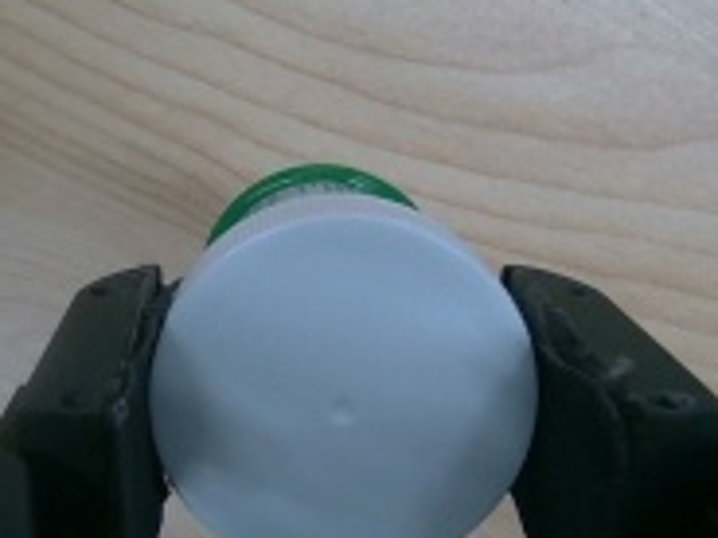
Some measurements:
What is the depth separation between the point at (392, 395) and the point at (708, 239), the farther of the two? [millimetres] Just the number. -> 131
Checking: how far is the point at (208, 286) from my camera right now? [millimetres] Just the number. -> 85
Tell me the distance between the point at (392, 395) and the point at (544, 263). [millimetres] Just the number. -> 138
